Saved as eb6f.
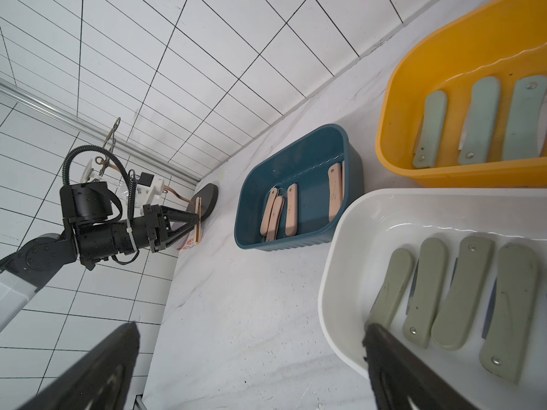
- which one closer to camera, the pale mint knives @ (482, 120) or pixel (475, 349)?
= pixel (475, 349)
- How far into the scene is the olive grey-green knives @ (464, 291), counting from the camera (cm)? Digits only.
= 22.4
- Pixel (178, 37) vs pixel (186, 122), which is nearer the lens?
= pixel (178, 37)
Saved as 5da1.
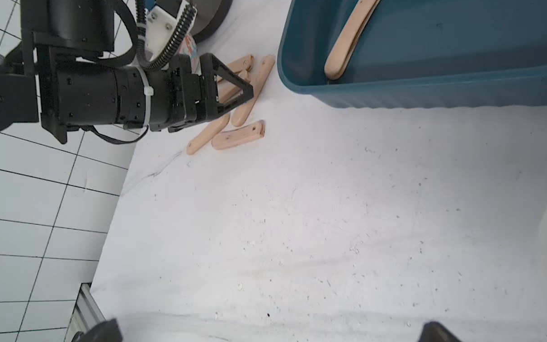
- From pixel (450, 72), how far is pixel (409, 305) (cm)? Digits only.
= 17.1
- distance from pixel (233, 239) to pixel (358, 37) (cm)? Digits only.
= 25.6
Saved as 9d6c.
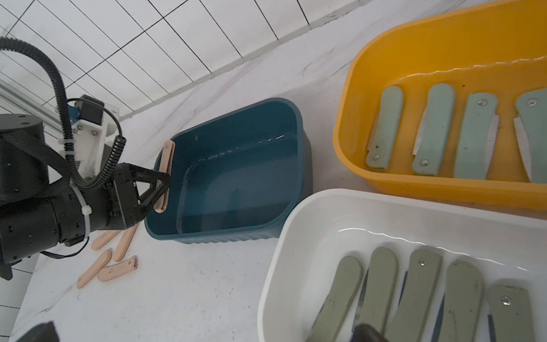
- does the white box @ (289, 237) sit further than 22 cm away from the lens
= Yes
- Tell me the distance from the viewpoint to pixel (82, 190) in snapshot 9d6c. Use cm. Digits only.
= 26.9
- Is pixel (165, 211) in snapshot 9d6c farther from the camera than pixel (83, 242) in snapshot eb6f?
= Yes
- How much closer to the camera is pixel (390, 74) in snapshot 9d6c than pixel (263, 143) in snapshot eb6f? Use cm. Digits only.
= 23.7
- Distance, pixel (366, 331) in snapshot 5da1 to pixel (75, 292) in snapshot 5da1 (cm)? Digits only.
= 65.3
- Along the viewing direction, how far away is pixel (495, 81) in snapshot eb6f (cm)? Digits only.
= 26.2
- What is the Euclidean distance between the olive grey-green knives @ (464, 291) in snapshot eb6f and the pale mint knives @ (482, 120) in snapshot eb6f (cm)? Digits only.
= 16.3
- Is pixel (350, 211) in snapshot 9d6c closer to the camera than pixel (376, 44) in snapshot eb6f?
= Yes
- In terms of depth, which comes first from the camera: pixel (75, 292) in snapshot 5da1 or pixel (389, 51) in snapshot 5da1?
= pixel (389, 51) in snapshot 5da1
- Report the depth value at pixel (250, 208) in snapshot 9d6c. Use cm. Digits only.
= 41.3
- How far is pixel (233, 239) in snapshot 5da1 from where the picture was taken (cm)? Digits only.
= 37.5
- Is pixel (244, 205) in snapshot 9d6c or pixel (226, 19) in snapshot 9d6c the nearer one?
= pixel (244, 205) in snapshot 9d6c
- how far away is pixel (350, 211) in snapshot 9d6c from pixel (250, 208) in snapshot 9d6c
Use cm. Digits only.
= 14.3
